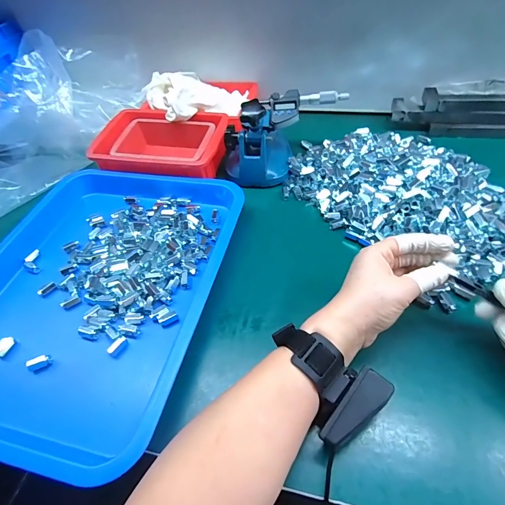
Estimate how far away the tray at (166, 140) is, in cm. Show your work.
Endpoints: (92, 141), (224, 152)
Actual size ≈ 22.1 cm
Size in the image = sqrt((224 - 92)^2 + (152 - 141)^2) = 132 px
Focal length ≈ 340 px
Depth = focal length * actual size / size in the image = 340 * 22.1 / 132 = 56.9 cm
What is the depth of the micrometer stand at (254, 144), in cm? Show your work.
Endpoints: (256, 99), (256, 188)
Actual size ≈ 13.7 cm
Size in the image = 188 - 99 = 89 px
Depth = focal length * actual size / size in the image = 340 * 13.7 / 89 = 52.3 cm
